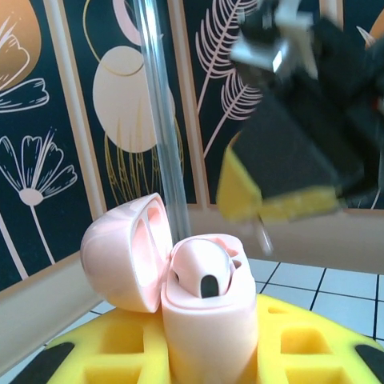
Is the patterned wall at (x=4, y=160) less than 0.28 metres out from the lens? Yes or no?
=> no
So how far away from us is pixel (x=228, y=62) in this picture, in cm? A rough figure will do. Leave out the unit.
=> 73
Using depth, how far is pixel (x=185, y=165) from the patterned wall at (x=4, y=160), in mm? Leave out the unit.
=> 448
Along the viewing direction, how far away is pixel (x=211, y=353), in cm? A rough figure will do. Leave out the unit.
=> 6
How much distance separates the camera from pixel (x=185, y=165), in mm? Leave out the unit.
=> 876
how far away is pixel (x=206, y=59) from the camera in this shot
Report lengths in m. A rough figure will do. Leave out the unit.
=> 0.76
